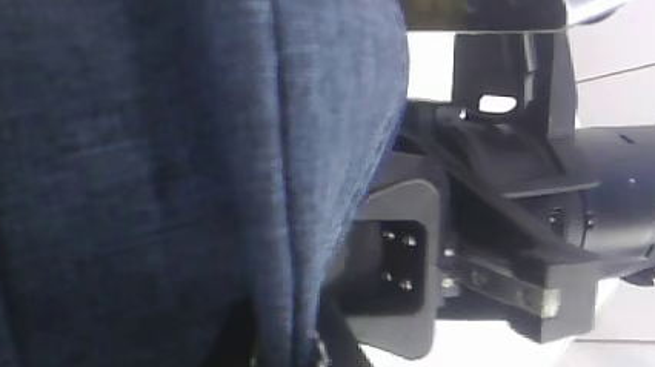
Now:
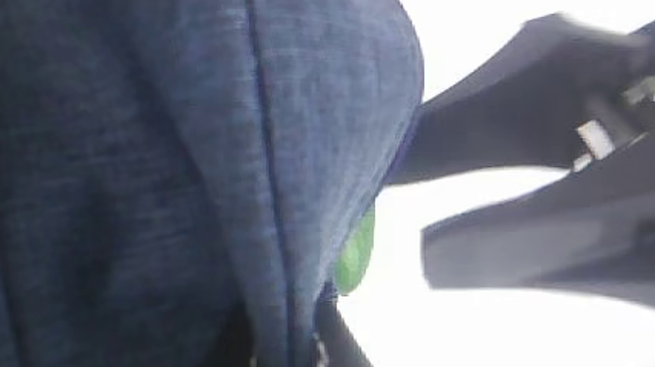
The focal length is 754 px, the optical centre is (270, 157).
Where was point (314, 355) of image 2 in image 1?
on the gripper
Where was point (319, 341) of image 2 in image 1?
on the gripper
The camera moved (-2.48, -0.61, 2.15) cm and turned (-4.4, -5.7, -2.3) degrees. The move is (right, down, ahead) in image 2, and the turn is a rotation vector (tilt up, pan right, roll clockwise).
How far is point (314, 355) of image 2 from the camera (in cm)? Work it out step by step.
In image 1: it moves with the camera, so can't triangulate
Estimated depth ≈ 9.8 cm
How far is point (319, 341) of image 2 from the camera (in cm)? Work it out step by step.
In image 1: it moves with the camera, so can't triangulate
Estimated depth ≈ 10.1 cm
